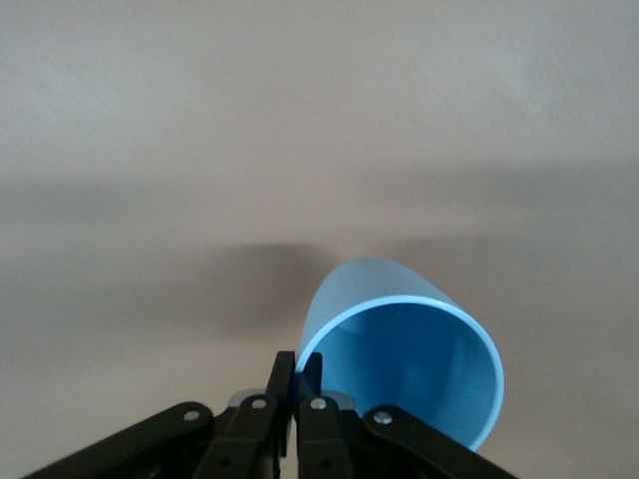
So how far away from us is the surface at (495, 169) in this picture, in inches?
About 11.1 inches.
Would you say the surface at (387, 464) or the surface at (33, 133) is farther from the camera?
The surface at (33, 133).
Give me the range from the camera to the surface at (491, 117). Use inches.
About 10.7 inches.
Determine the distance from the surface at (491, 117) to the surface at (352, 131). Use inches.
About 3.9 inches.
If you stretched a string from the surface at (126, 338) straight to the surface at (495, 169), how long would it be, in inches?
About 12.2 inches.
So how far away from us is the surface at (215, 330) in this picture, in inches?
About 12.0 inches.
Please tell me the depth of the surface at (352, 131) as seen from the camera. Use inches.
About 10.6 inches.
